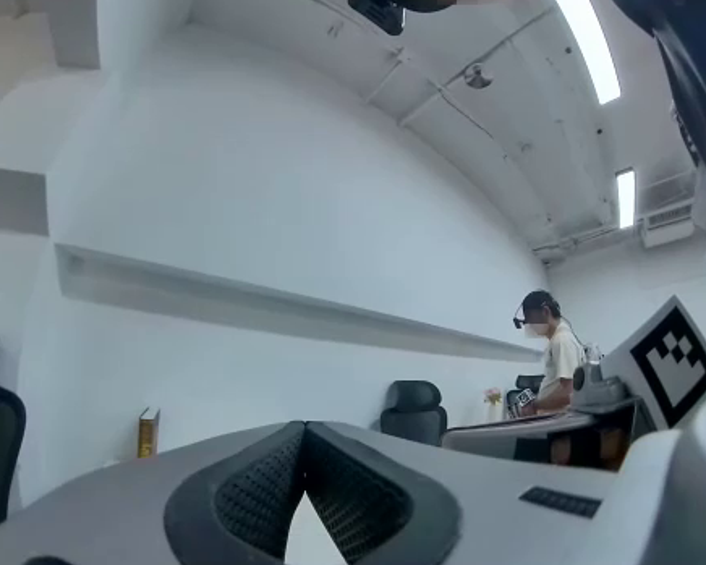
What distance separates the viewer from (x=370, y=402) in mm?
1236

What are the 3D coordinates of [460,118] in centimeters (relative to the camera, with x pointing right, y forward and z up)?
(97.6, 191.3, 140.8)

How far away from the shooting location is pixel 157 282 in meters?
0.72

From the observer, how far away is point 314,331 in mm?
1111

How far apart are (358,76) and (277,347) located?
1.93 meters

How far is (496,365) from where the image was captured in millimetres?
2325

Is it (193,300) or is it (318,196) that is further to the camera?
(318,196)

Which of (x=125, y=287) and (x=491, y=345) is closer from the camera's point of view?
(x=125, y=287)

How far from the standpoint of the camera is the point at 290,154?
1090 millimetres

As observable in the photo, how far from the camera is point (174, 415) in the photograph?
0.66 meters

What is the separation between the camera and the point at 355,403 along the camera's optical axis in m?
1.18

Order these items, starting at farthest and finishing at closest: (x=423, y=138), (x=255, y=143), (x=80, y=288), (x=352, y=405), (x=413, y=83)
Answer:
(x=423, y=138), (x=413, y=83), (x=352, y=405), (x=255, y=143), (x=80, y=288)

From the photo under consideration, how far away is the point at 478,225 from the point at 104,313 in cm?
290.2

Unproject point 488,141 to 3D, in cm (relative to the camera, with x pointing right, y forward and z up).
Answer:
(131.9, 210.8, 132.8)

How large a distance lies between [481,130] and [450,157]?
42.9 centimetres

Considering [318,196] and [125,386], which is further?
[318,196]

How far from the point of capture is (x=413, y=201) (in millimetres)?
1684

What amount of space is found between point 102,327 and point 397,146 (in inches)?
81.92

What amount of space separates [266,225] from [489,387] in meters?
2.43

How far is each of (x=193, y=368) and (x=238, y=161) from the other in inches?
34.09

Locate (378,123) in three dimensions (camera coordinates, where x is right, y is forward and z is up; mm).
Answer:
(223, 1698, 1183)

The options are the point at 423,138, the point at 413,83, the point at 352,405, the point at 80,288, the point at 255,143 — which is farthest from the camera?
the point at 423,138

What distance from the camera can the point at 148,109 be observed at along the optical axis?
67.7 cm
